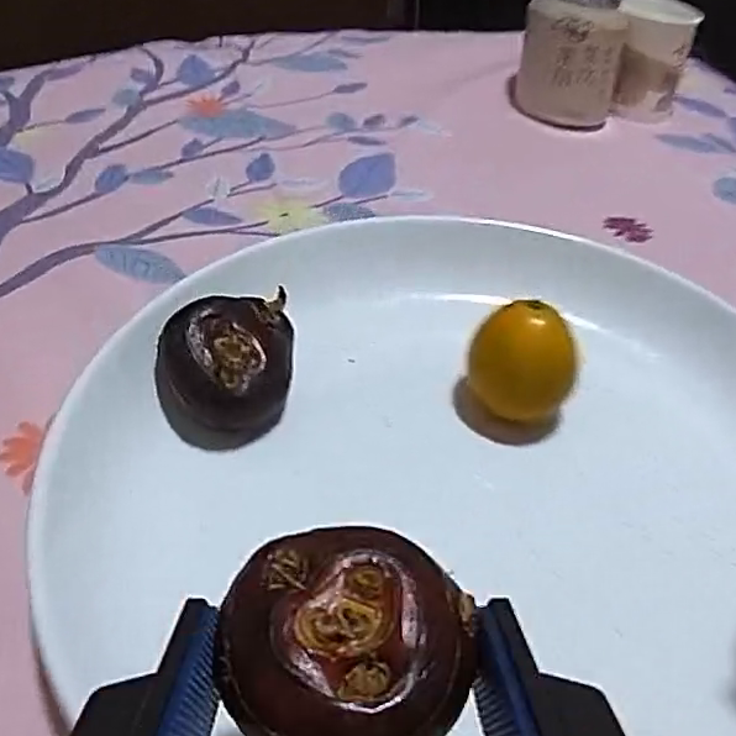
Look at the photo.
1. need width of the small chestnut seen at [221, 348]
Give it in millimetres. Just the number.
42
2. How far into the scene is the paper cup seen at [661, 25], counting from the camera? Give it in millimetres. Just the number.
423
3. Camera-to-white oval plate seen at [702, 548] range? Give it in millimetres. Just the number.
218
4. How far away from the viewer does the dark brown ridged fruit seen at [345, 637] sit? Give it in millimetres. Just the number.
107
